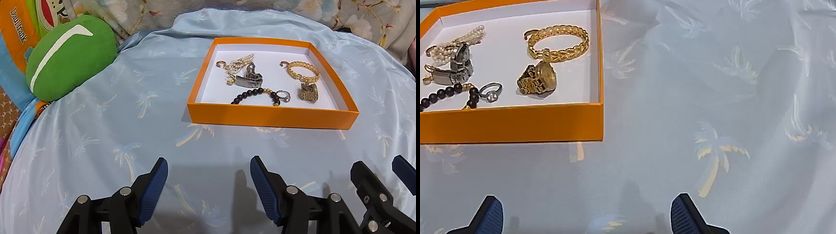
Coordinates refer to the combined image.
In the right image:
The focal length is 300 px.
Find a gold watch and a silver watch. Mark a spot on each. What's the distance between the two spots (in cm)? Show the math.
Gold watch: pixel (537, 81), depth ~ 21.9 cm
Silver watch: pixel (454, 69), depth ~ 25.5 cm
Offset in the image plane ~ 8.8 cm
Depth offset = 25.5 - 21.9 = 3.6 cm
Distance = sqrt(offset in the image plane**2 + depth offset**2) = sqrt(8.8**2 + 3.6**2) = 9.5 cm
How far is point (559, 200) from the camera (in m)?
0.163
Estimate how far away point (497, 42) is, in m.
0.298
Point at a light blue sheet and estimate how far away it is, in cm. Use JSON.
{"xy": [777, 116], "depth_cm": 19.2}
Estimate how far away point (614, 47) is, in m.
0.267
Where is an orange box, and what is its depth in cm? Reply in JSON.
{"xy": [484, 129], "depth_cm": 18.6}
